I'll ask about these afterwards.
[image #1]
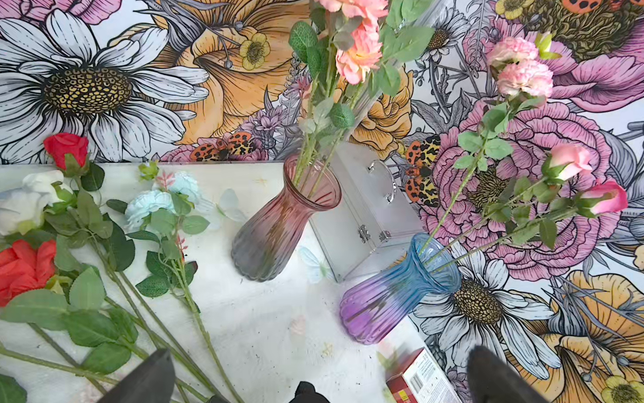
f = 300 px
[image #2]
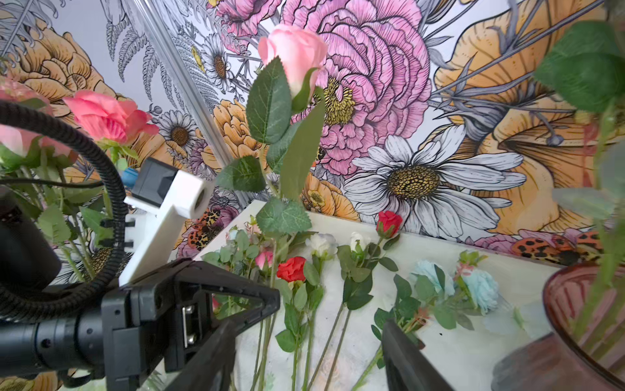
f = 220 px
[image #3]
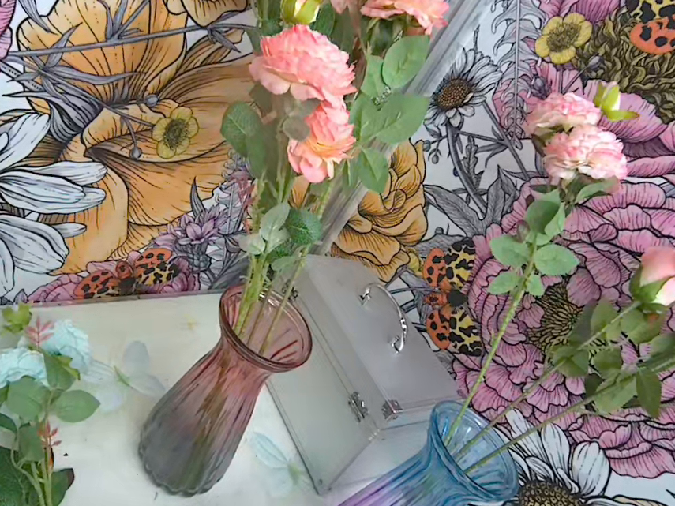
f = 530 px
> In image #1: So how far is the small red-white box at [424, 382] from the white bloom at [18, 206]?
around 66.2 centimetres
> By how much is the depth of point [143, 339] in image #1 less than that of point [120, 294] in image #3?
34.2 centimetres
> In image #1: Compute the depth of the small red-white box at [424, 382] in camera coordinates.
around 55.9 centimetres
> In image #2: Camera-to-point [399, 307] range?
around 37.8 centimetres
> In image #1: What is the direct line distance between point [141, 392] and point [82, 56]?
around 47.5 centimetres
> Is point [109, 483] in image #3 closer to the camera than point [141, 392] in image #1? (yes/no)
no
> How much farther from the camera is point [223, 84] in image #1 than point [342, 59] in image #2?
14.9 centimetres
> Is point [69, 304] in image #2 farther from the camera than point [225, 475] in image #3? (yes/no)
no
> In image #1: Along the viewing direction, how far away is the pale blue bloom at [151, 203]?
around 45.5 centimetres
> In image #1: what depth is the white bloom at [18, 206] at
around 35.9 centimetres
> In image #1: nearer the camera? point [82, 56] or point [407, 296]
point [82, 56]
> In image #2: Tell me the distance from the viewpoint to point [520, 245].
around 42.0 centimetres
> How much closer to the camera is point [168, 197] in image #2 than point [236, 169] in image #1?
53.4 centimetres
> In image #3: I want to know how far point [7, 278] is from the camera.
around 60.2 centimetres
